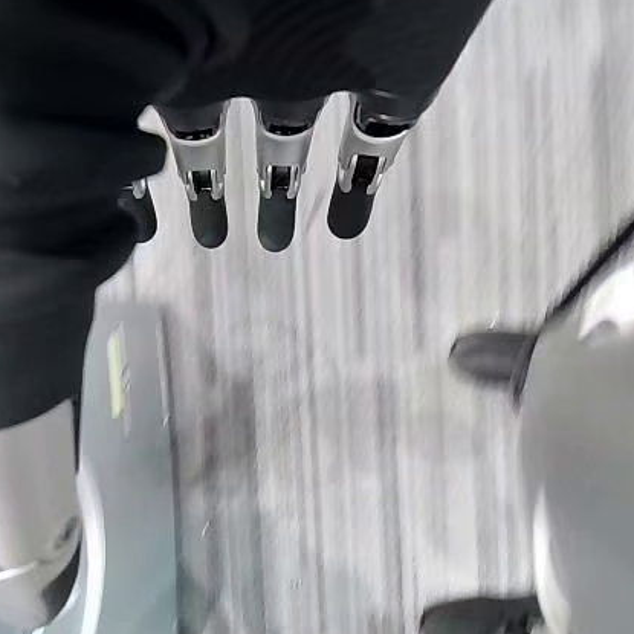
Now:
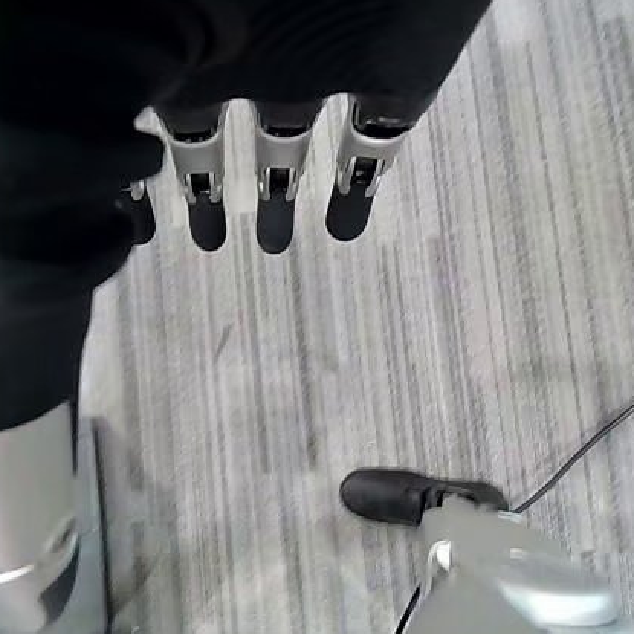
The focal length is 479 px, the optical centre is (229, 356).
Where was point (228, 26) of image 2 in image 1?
on the gripper
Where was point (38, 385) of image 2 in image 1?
on the gripper
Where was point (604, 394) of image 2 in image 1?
out of view
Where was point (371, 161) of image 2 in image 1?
on the gripper
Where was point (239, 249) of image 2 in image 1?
hidden
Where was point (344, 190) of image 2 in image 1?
on the gripper
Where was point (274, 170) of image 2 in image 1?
on the gripper
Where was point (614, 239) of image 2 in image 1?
out of view
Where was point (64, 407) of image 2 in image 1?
on the gripper
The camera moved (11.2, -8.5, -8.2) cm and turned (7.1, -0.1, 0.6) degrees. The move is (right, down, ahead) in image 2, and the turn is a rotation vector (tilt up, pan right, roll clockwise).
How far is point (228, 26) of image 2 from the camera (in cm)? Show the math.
Same point in image 1: it moves with the camera, so can't triangulate
Depth by eye: about 6.6 cm
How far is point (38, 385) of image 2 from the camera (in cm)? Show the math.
Same point in image 1: it moves with the camera, so can't triangulate
Depth by eye: about 6.1 cm
